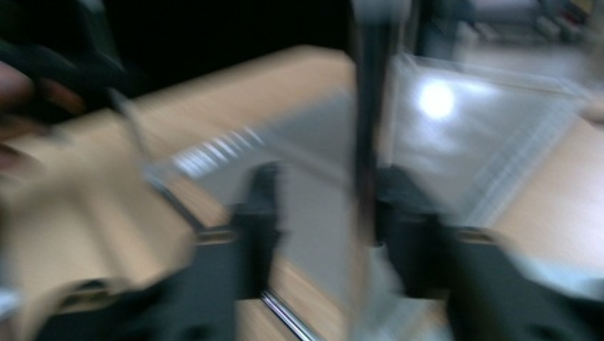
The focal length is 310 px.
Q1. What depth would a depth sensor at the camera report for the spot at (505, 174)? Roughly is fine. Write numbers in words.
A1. Twenty-eight centimetres

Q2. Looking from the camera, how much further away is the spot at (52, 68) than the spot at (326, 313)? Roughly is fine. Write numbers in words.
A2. Six centimetres

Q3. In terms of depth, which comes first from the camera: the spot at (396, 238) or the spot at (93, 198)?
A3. The spot at (396, 238)

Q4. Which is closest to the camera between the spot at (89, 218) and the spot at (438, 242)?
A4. The spot at (438, 242)

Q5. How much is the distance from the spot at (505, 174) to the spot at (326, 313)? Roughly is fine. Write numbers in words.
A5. Twenty-one centimetres

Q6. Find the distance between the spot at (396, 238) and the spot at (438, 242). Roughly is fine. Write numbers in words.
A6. One centimetre

